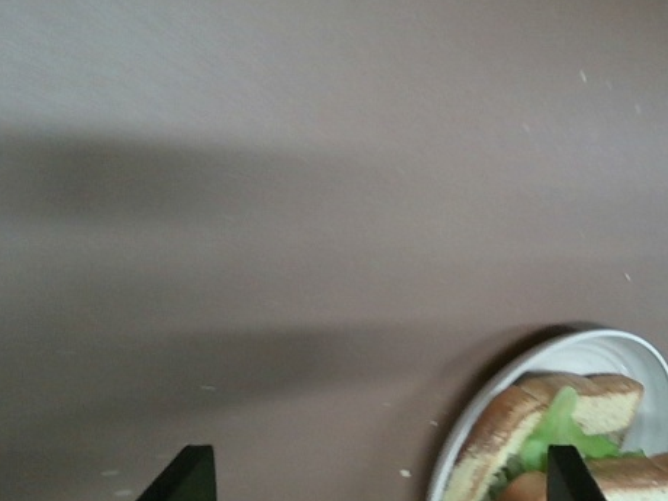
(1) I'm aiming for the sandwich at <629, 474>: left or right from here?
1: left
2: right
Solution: 2: right
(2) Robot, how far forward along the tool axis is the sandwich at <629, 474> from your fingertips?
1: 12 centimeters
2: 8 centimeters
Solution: 1: 12 centimeters
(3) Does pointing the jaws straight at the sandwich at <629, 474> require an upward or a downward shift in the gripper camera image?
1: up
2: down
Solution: 2: down
